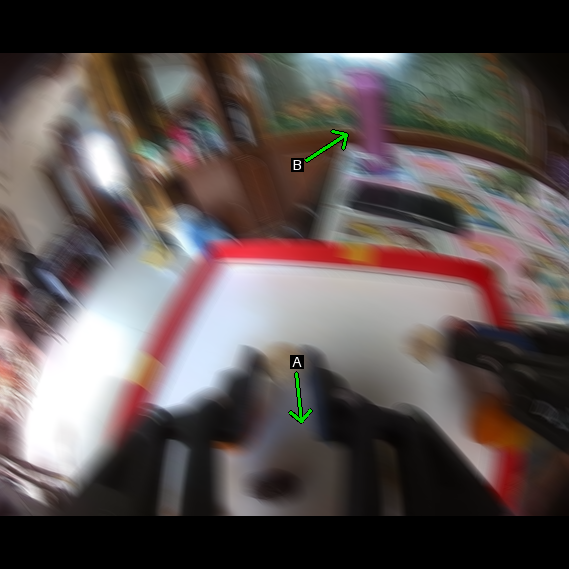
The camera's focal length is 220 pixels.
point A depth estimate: 0.115 meters
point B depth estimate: 0.899 meters
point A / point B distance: 1.289 meters
